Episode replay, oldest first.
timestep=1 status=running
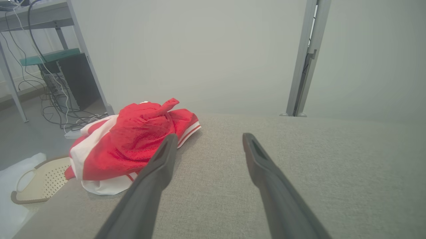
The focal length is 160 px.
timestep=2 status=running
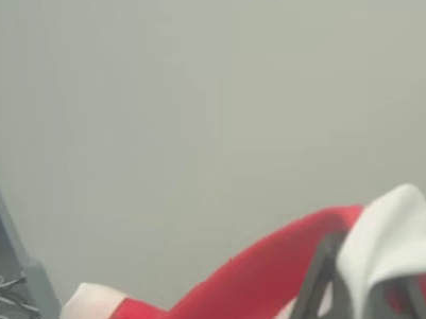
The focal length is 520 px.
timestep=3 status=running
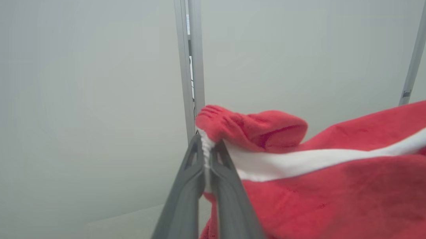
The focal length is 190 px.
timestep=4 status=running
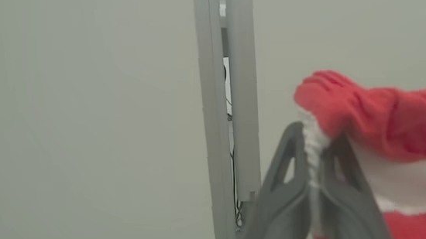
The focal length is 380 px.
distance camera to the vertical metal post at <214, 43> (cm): 51.8
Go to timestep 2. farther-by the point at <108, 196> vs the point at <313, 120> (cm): 20.3
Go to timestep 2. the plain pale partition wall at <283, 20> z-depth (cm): 64.2
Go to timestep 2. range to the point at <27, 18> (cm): 80.7
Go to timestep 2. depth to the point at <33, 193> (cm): 93.7
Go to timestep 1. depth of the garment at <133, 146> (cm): 23.7
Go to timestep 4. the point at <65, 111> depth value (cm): 49.7
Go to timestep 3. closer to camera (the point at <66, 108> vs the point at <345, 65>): point at <66, 108>
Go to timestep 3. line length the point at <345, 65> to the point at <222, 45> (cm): 56.2
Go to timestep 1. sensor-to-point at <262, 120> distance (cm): 43.3
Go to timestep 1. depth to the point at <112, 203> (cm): 24.0
